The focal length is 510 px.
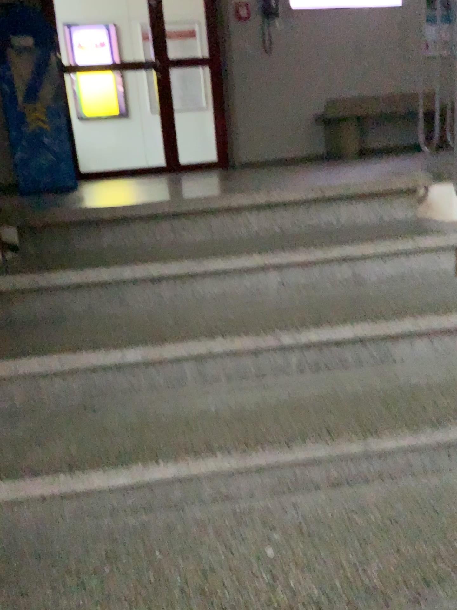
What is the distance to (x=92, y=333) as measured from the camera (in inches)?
61.0

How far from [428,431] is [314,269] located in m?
0.67

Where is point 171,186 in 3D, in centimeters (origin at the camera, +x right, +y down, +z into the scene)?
(-24, -48, 217)

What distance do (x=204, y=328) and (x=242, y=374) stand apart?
0.21 m

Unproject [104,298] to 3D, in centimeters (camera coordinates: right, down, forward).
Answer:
(-41, 0, 169)

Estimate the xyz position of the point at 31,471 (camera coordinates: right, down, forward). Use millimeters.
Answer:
(-452, 399, 1175)

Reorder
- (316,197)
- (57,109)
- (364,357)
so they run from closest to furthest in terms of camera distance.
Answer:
1. (364,357)
2. (316,197)
3. (57,109)

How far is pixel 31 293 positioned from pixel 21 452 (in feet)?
2.12

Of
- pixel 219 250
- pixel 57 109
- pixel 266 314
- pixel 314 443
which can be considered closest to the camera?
pixel 314 443

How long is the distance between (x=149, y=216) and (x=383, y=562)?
1367 millimetres

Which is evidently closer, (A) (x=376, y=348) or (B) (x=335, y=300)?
(A) (x=376, y=348)

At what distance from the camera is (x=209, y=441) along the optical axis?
1.19 metres

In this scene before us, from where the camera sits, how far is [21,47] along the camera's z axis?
10.0 feet

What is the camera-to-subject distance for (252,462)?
1167 millimetres

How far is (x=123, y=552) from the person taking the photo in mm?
1090

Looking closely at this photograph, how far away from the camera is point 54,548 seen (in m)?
1.12

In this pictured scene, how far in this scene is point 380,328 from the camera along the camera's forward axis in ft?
4.77

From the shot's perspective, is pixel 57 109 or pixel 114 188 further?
pixel 57 109

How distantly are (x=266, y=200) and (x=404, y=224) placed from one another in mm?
501

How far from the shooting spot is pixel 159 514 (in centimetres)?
119

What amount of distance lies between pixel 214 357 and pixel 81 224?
2.93ft

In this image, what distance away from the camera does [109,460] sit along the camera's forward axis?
1185mm
